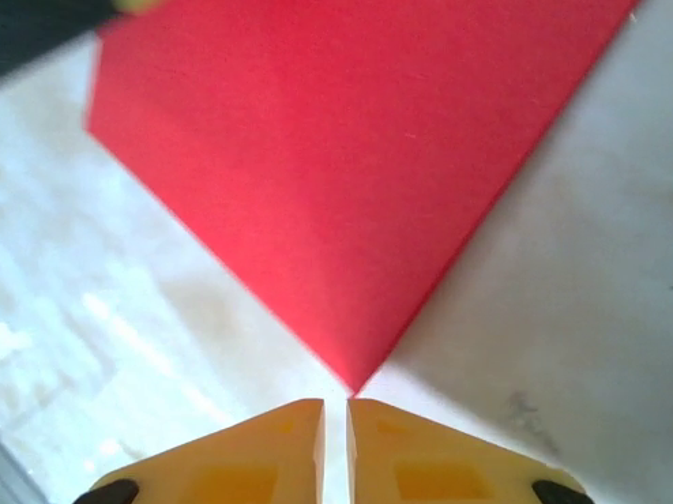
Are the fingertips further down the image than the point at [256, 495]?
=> No.
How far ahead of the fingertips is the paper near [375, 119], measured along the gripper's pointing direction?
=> The paper near [375, 119]: 0.7 in.
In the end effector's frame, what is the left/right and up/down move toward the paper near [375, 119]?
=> Move 0.2 in to the right and 1.9 in up.
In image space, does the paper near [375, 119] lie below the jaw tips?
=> No.
